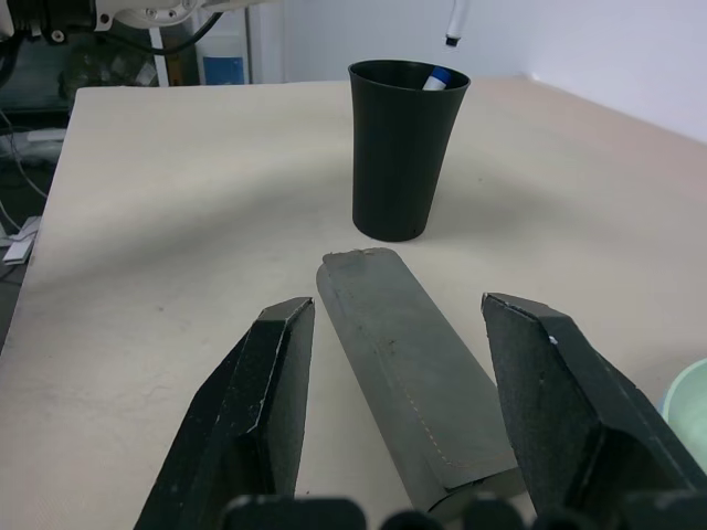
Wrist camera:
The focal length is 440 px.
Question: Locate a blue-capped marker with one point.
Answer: (439, 78)

